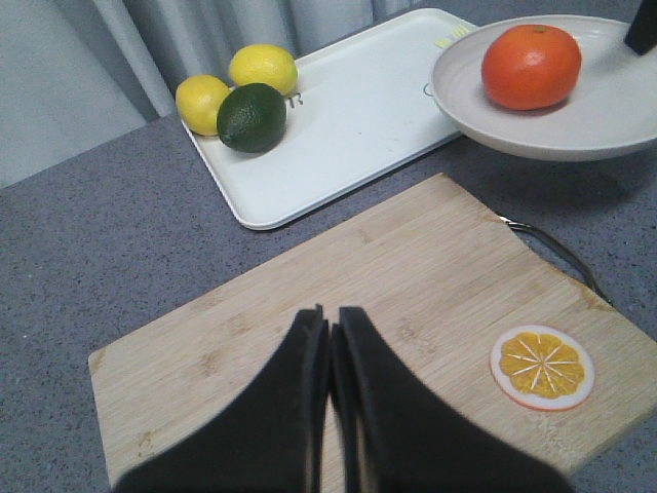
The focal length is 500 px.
Operator: The spot at pixel (371, 374) nearer to the lens than the spot at pixel (604, 340)? Format: JSON
Robot: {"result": true}
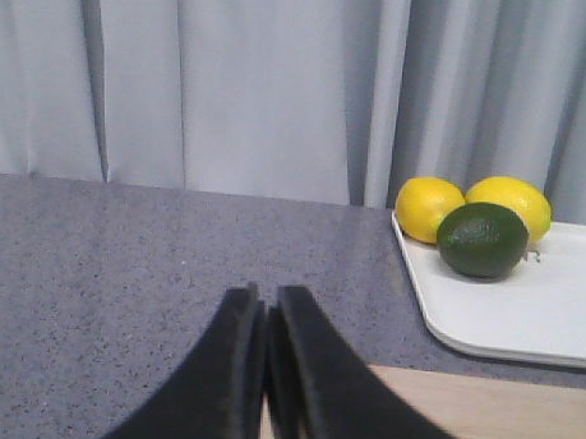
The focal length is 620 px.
Operator: The spot at pixel (257, 179) nearer to the lens than the spot at pixel (549, 416)? Format: JSON
Robot: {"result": false}
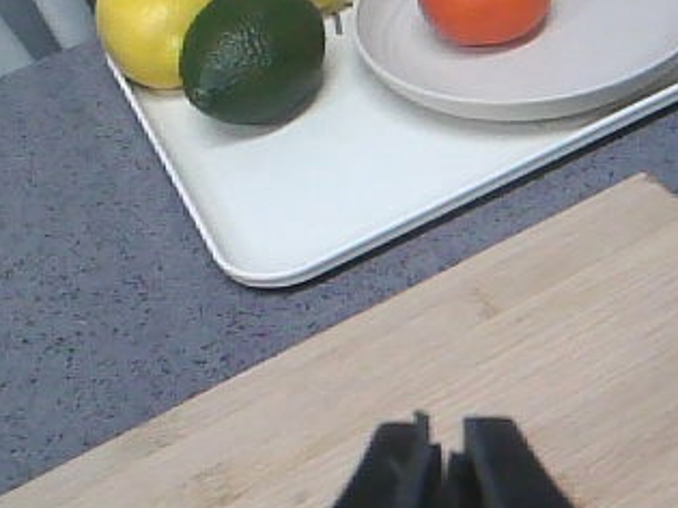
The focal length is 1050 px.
Operator: The spot at pixel (453, 328) nearer to the lens than the spot at pixel (283, 214)? Format: JSON
Robot: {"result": true}
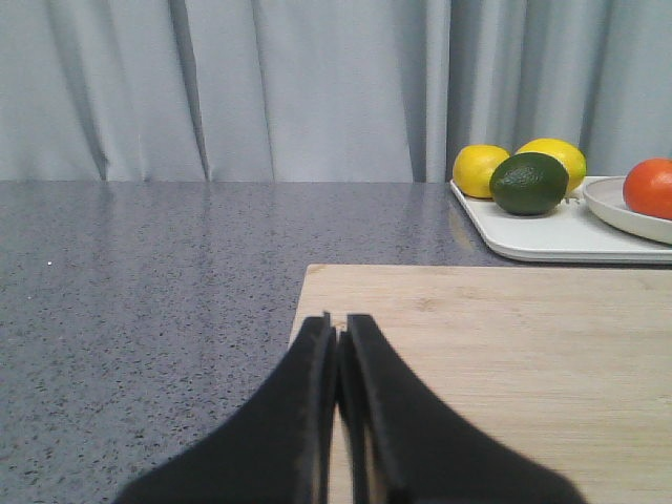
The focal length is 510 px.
Operator: The spot at pixel (145, 464) nearer to the lens than the spot at pixel (84, 344)? Format: JSON
Robot: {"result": true}
